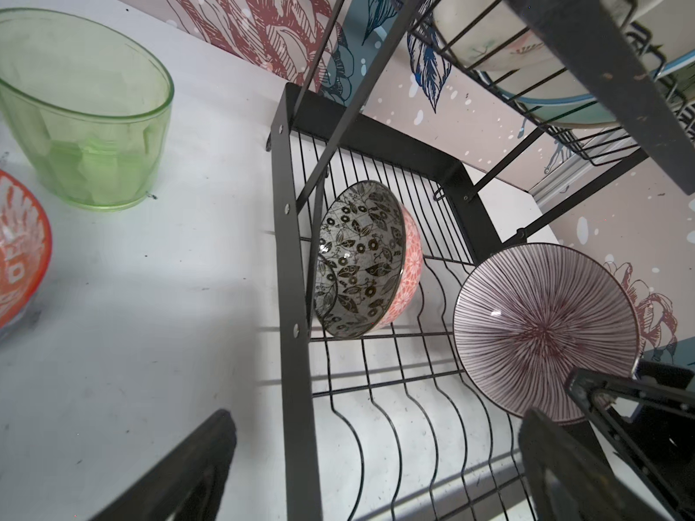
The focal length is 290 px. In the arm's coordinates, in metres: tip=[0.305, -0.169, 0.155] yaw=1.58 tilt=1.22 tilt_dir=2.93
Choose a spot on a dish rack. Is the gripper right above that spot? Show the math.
Dish rack: at (401, 446)
Going straight down, the gripper lands at: (255, 471)
Offset right in the picture ≈ 0.113 m
Offset up in the picture ≈ 0.021 m
Picture right, in the arm's axes = (cos(yaw), sin(yaw)) = (cos(1.58), sin(1.58)) = (-0.009, 1.000)
Picture up, in the arm's axes = (-sin(yaw), cos(yaw)) = (-1.000, -0.009)
Move = offset right × picture right + offset up × picture up = 0.113 × (-0.009, 1.000) + 0.021 × (-1.000, -0.009) = (-0.022, 0.113) m
Target = tip + move = (0.305, -0.169) + (-0.022, 0.113) = (0.283, -0.056) m
Distance to move = √((-0.022)² + 0.113²) = 0.115 m
Lined up (within 0.02 m)? 0.115 ≥ 0.02, so no
